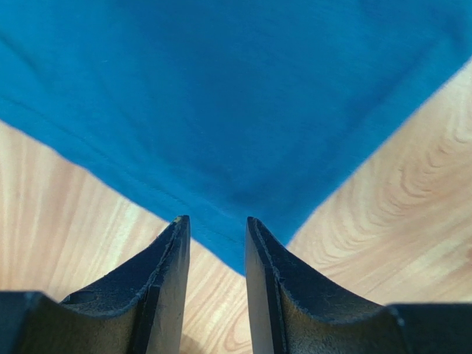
Measured along the approach axis, the fingertips are short of the blue shirt @ (x=192, y=82) by 55 mm.
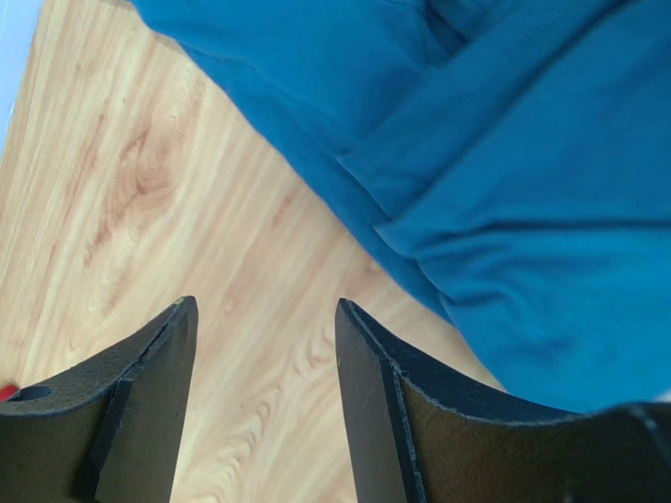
Measured along the approach axis, the fingertips are short of the blue shirt @ (x=540, y=178) by 80 mm.
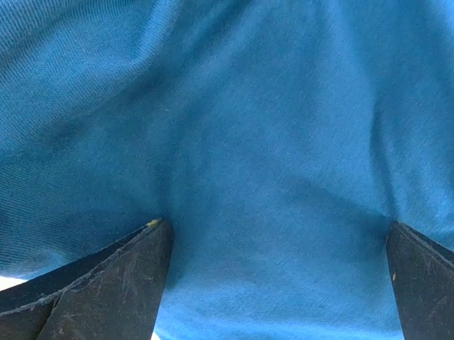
Measured along the approach axis, the fingertips are short of the blue cloth @ (x=279, y=97) by 27 mm.
